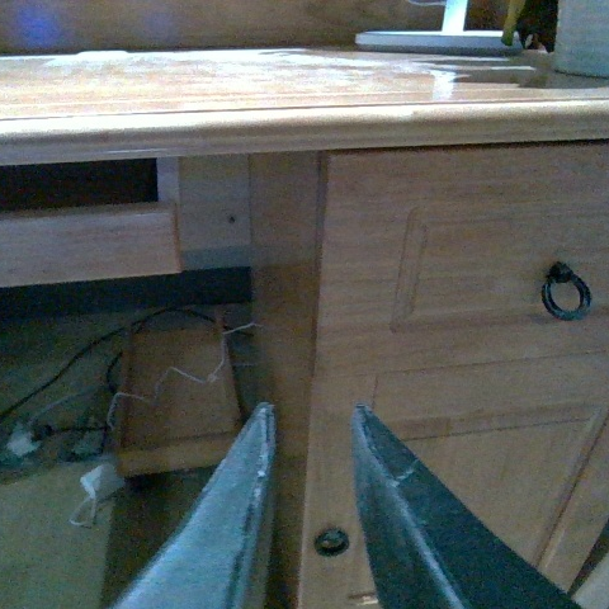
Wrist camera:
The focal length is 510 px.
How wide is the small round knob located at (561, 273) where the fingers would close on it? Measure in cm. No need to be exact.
Just about 4 centimetres.
